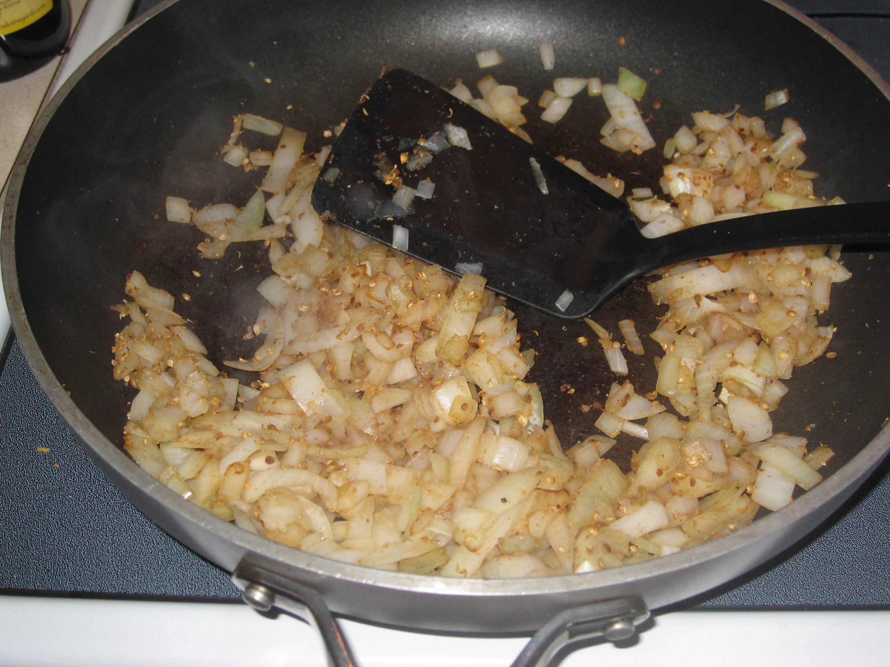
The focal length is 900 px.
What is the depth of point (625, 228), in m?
0.29
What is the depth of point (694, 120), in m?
0.32
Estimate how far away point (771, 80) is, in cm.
30.8
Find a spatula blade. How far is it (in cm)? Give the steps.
Pixel: (472, 198)
Opposite edges: (342, 133), (622, 269)
Size in the image = √((622 − 342)² + (269 − 133)²) = 311 px
True size ≈ 10.0 cm
Depth = focal length × true size / size in the image = 900 × 10.0 / 311 = 28.9 cm
